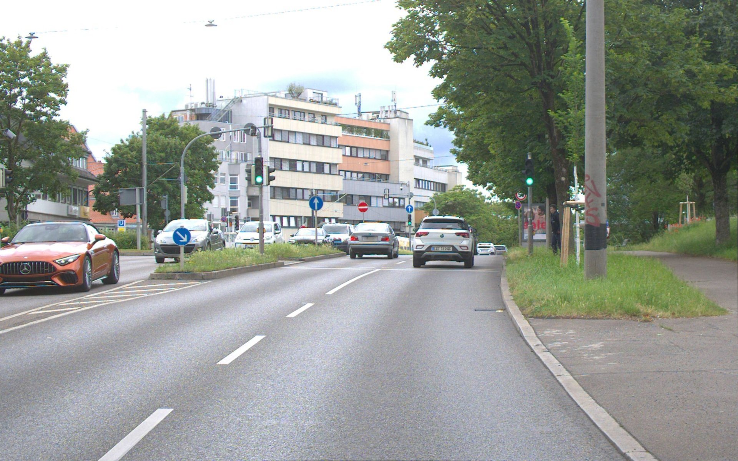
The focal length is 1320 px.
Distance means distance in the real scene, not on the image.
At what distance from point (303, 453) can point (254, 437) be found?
0.67m

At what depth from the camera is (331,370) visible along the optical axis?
41.7 feet

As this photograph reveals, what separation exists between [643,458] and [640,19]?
25.9 m

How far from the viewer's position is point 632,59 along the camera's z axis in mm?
36010

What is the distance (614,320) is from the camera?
1796 centimetres

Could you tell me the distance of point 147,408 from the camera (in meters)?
10.0

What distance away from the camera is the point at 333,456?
27.0ft

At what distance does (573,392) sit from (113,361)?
15.4 feet

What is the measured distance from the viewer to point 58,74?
79482 mm

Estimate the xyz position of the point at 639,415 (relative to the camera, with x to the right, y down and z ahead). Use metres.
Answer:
(2.05, 1.41, 9.89)

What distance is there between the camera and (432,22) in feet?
110

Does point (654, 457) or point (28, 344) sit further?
point (28, 344)

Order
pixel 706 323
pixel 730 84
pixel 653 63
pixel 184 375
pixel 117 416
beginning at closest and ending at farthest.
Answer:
pixel 117 416
pixel 184 375
pixel 706 323
pixel 653 63
pixel 730 84

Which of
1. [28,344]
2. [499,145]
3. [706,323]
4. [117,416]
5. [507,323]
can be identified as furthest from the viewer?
[499,145]

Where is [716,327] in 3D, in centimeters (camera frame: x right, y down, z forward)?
(455, 132, 1710)

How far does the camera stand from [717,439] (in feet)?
28.5

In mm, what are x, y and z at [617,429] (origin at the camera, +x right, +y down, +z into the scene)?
(1788, 1442, 9369)

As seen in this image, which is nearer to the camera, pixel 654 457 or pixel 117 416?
pixel 654 457

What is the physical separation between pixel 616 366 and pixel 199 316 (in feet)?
25.1

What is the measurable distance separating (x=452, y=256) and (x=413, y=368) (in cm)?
2549

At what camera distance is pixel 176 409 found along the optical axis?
10025 mm

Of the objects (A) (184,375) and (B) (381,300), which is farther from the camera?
(B) (381,300)

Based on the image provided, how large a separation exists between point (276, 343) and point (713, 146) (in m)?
30.3
